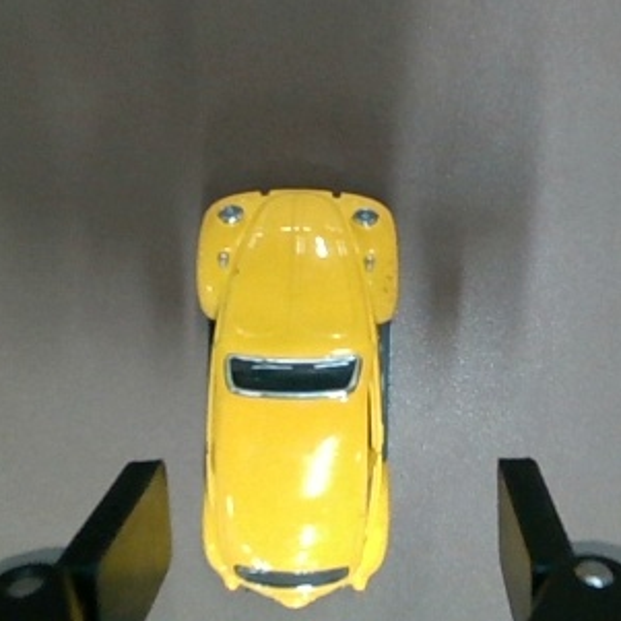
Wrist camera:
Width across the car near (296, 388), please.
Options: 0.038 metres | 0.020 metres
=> 0.038 metres
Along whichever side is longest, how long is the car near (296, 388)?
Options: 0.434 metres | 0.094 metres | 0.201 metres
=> 0.094 metres
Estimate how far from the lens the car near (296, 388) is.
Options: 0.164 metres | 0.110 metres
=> 0.164 metres
